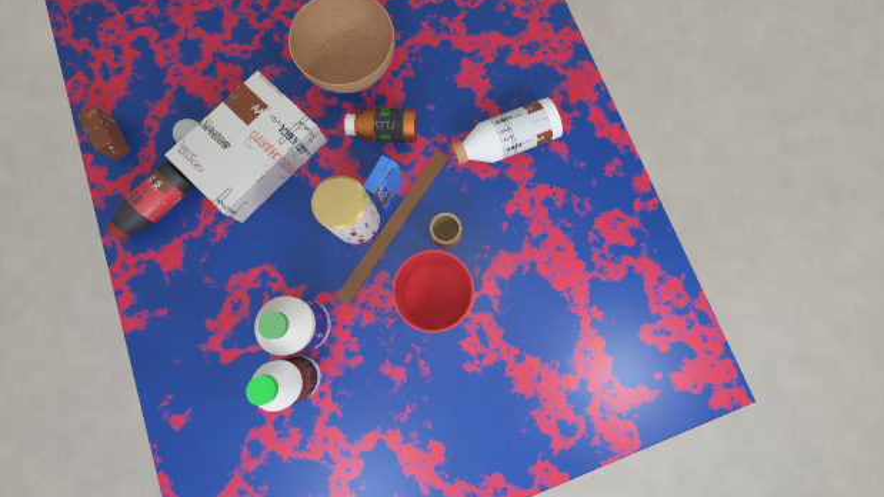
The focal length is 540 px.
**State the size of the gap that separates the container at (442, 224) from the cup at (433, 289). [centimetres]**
1.5

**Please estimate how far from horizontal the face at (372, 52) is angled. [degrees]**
1

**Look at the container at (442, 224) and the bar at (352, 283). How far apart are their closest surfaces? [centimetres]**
3.7

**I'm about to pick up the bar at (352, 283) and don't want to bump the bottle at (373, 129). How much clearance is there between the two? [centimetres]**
3.1

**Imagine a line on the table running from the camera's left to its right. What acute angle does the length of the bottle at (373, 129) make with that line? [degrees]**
2

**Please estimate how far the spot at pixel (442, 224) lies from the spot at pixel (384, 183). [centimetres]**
11.4

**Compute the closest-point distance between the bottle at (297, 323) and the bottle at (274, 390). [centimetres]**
0.6

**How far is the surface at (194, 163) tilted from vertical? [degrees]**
90

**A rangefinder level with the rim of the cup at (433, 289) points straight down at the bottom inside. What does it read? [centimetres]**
7.0

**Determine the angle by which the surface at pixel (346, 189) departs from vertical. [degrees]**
89

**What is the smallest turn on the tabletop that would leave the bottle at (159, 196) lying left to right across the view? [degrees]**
46

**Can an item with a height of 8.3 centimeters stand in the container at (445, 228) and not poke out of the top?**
no

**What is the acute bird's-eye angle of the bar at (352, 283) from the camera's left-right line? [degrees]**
57

